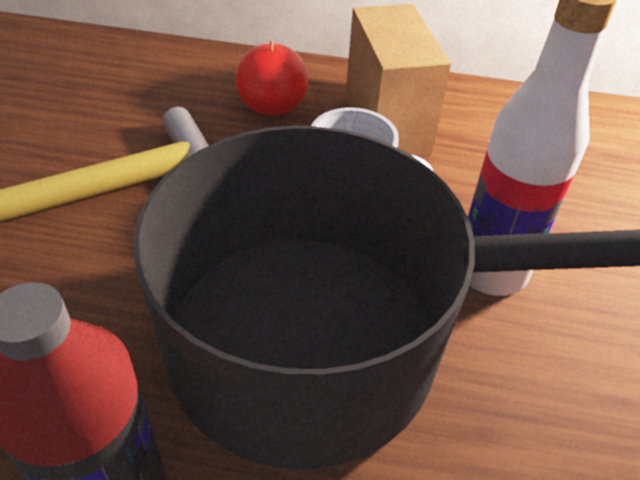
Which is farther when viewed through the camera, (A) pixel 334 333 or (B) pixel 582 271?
(B) pixel 582 271

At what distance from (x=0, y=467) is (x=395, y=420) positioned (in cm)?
24.3

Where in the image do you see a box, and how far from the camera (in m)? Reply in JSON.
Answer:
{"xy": [397, 72], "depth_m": 0.543}

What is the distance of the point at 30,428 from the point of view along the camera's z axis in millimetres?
277

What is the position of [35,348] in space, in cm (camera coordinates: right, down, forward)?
(-11.3, 4.3, 25.9)

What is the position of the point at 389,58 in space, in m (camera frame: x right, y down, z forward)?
(0.059, -0.153, 0.548)

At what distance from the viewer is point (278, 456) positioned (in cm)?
39.2

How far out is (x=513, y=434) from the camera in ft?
1.40

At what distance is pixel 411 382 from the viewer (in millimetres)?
368

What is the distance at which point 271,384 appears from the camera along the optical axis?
0.33 meters

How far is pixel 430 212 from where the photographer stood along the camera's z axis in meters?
0.44

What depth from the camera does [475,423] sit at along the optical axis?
1.411 feet

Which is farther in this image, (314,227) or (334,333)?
(314,227)

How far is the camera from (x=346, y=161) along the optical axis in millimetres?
468

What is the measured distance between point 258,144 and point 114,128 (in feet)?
0.78

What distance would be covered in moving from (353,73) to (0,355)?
1.471 ft

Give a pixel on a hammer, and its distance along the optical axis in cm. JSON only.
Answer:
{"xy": [106, 172], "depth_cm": 54.9}

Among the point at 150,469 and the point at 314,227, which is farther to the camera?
the point at 314,227

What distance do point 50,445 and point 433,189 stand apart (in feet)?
0.89
